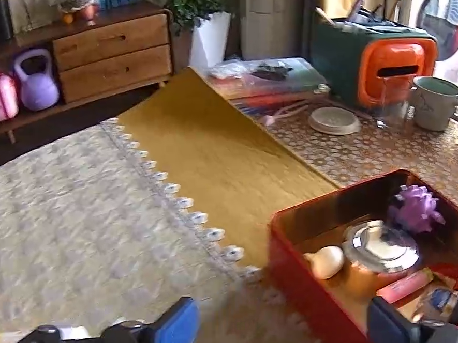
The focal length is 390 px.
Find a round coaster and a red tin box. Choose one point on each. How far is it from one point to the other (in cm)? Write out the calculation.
Round coaster: at (333, 121), depth ≈ 61.7 cm
Red tin box: at (328, 307), depth ≈ 28.7 cm
Difference across the image ≈ 22.4 cm
Depth difference = 61.7 - 28.7 = 33.0 cm
Total distance = sqrt(difference across the image^2 + depth difference^2) = sqrt(22.4^2 + 33.0^2) = 39.9 cm
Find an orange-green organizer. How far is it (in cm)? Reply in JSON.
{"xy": [383, 69], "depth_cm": 60.5}
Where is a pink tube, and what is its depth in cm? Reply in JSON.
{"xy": [402, 283], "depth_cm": 34.1}
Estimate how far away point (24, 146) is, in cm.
148.3
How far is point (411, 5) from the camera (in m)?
1.673
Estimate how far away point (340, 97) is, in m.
0.669
